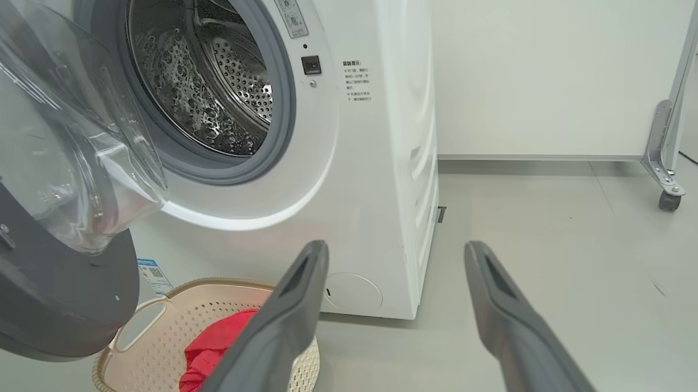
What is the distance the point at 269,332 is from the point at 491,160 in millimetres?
1216

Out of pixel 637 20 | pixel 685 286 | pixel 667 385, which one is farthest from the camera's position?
pixel 637 20

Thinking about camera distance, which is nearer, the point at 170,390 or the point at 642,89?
the point at 170,390

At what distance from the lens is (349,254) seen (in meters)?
0.56

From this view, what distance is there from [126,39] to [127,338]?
0.43m

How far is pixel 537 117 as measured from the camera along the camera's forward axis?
0.95 m

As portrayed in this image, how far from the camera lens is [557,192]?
3.047 ft

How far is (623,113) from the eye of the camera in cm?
87.5

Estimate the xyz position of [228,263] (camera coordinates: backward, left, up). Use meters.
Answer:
(-0.658, 0.224, -0.126)

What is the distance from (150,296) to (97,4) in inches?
24.45

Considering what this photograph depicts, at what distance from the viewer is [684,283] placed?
0.58 meters

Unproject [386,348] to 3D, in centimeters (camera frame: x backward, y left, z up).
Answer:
(-59.1, -6.4, -26.8)

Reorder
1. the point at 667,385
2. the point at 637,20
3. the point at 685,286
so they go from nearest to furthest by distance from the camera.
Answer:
1. the point at 667,385
2. the point at 685,286
3. the point at 637,20

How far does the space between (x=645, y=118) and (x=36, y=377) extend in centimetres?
152.5

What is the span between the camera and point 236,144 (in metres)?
0.59

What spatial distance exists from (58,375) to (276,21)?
2.540 feet

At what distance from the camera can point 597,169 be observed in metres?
1.00

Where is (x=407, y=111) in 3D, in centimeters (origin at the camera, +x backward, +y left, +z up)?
(-50.2, -8.2, 12.1)

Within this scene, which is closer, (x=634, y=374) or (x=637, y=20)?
(x=634, y=374)

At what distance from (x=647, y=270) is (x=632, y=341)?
0.20 m

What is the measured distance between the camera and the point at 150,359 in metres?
0.56

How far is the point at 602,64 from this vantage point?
83.7 centimetres

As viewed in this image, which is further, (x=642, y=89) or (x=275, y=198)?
(x=642, y=89)
